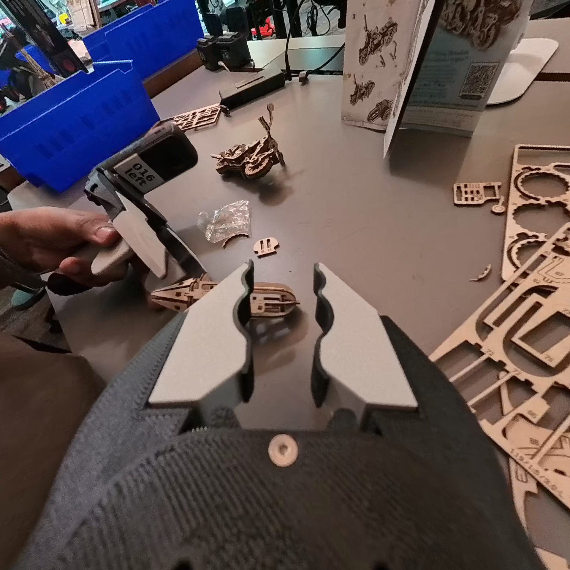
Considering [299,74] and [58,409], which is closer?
[58,409]

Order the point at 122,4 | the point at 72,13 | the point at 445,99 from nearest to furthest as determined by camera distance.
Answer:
the point at 445,99 < the point at 72,13 < the point at 122,4

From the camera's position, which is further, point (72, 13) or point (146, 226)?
point (72, 13)

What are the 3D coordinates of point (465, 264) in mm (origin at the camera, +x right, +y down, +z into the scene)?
(146, -17, 193)

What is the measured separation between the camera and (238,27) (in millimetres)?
572

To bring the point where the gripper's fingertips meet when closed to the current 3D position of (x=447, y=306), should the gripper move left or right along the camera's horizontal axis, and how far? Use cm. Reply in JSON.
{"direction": "right", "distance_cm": 12.2}

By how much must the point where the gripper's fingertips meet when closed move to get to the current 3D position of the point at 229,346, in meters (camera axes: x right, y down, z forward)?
(-0.018, 0.035, -0.074)

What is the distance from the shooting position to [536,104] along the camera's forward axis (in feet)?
0.871

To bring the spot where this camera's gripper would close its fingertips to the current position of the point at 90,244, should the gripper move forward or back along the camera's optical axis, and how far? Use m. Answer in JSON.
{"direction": "forward", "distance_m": 0.080}

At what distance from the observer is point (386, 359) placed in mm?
75

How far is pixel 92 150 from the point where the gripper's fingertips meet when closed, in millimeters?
563

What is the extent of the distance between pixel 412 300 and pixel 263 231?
0.168 metres

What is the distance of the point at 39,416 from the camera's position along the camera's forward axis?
6.80 inches

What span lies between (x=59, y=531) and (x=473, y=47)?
1.309 ft

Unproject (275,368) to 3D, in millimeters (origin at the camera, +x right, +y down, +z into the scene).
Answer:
(-7, 66, 188)

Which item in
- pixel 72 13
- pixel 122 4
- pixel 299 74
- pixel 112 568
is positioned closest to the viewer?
pixel 112 568

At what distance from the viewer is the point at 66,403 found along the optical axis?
0.625 ft

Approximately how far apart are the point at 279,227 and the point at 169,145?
14.1 centimetres

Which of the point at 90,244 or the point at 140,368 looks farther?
the point at 90,244

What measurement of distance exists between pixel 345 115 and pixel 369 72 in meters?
0.056

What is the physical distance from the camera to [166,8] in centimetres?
63.0

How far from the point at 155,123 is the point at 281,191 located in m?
0.443

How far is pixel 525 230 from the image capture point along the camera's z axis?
0.188m

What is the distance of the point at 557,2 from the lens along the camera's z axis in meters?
1.725

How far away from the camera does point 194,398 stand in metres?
0.063

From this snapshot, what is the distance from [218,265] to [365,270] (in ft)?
0.502

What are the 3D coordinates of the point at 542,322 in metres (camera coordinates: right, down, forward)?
(0.169, 0.024, 0.157)
